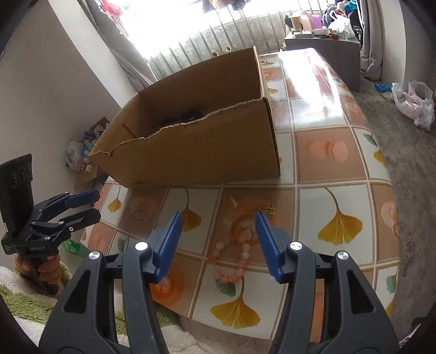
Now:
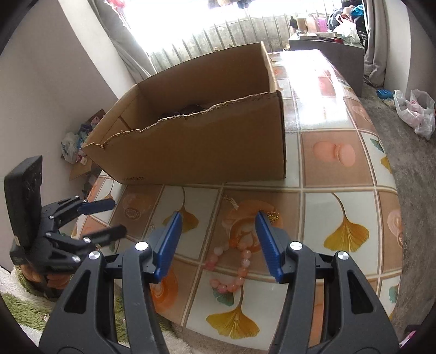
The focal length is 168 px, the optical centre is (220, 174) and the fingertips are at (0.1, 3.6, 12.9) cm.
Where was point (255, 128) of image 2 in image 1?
[247, 131]
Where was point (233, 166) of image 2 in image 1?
[231, 167]
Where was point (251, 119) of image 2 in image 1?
[242, 124]
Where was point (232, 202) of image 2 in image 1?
[231, 200]
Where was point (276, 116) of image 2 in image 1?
[266, 121]
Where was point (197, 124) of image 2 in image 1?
[195, 131]
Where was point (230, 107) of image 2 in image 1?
[224, 114]
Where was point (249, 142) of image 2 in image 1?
[243, 145]
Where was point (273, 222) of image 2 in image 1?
[270, 217]
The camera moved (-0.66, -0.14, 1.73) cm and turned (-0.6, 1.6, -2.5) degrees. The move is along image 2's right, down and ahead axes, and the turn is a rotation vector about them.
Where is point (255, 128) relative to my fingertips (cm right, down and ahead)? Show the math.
Same point in image 1: (247, 131)
Lens distortion: small
With the camera's turn undone = (247, 131) rotated by (0.6, -1.6, 2.5) degrees = (244, 130)
Disparity in x = 244 - 255 = -11 px
Pixels from centre = 244 - 220 = 24 px
Depth = (focal length * move right - pixels from centre * move ahead) / disparity = (168 * (-0.66) - 24 * 1.73) / (-11) = (-110.88 - 41.52) / (-11) = -152.4 / (-11) = 13.9 cm
Right of the camera ≈ 3.0 cm
Down from the camera ≈ -4.0 cm
Offset = (right, down, depth) - fingertips = (3.0, -4.0, 13.9) - (0.1, 3.6, 12.9) = (2.9, -7.6, 1.0) cm
Between the fingers? no
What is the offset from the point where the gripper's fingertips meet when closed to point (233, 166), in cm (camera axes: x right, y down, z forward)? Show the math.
Same point in image 1: (231, 167)
Lens distortion: small
With the camera's turn undone = (231, 167) rotated by (0.6, -1.6, 2.5) degrees = (227, 166)
Disparity in x = 227 - 233 = -6 px, too small to triangulate
Depth by eye ≈ 18.6 cm
Right of the camera = (x - centre x) * depth / focal length = (233 - 220) * 18.6 / 168 = 1.4 cm
Down from the camera = (y - centre y) * depth / focal length = (166 - 174) * 18.6 / 168 = -0.9 cm
Offset = (right, down, depth) - fingertips = (1.4, -0.9, 18.6) - (0.1, 3.6, 12.9) = (1.3, -4.5, 5.7) cm
Between the fingers? no
